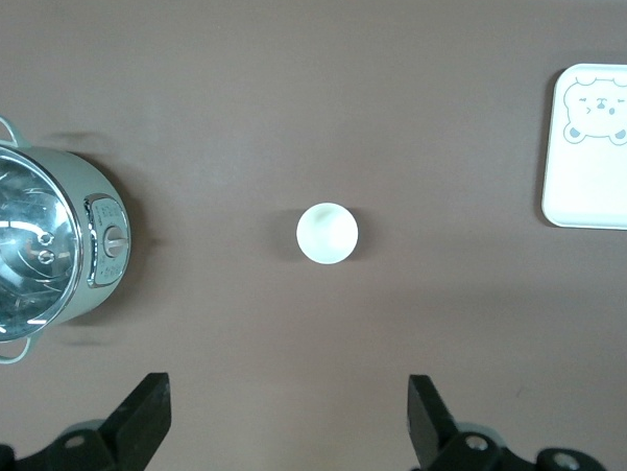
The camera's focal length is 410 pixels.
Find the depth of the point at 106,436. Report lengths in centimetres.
11.5 cm
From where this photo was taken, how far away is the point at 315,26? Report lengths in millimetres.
565 mm
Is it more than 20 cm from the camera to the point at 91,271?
Yes
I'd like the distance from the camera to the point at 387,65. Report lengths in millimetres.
566 mm
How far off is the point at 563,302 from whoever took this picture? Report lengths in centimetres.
58.7 cm
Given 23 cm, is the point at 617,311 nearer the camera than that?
No
